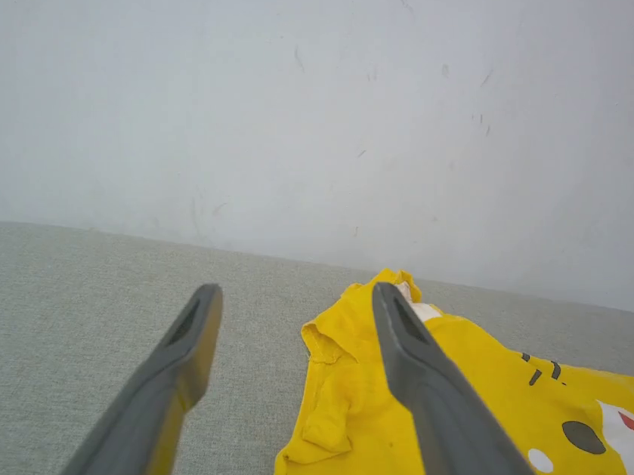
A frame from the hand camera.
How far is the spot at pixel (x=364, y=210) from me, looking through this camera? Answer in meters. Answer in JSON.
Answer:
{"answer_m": 0.605}
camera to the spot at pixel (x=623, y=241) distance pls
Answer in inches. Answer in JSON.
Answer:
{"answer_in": 26.8}
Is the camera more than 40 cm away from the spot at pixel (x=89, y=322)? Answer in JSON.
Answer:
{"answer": false}
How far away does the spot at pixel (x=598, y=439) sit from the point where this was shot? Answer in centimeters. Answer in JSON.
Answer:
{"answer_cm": 29.0}
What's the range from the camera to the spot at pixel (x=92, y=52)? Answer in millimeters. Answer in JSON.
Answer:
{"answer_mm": 466}
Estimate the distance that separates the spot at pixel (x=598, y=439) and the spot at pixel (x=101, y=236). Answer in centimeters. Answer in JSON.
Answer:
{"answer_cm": 52.5}
